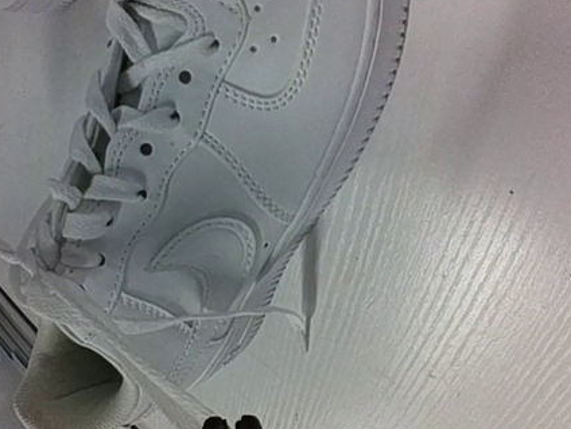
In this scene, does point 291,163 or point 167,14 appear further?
point 291,163

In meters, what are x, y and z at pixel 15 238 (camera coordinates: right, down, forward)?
(-0.266, 0.025, 0.405)

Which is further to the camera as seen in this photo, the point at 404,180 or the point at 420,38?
the point at 404,180

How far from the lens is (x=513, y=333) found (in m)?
0.170

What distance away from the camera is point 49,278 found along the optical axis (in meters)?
0.130

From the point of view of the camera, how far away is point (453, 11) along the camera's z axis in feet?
0.490

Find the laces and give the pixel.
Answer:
(158, 387)

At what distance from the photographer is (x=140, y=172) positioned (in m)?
0.142

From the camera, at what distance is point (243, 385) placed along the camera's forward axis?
26.8cm

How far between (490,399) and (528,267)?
6.5 cm

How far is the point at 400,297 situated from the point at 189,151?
4.30 inches

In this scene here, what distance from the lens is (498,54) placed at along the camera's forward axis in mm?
146

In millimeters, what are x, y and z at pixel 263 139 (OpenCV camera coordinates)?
(-7, -25, 152)

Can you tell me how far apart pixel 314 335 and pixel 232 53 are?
14.5 cm

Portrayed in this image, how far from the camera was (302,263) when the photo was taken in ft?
0.715

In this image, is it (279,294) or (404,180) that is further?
(279,294)

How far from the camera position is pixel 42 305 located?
0.128 m

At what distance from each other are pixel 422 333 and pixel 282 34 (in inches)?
5.33
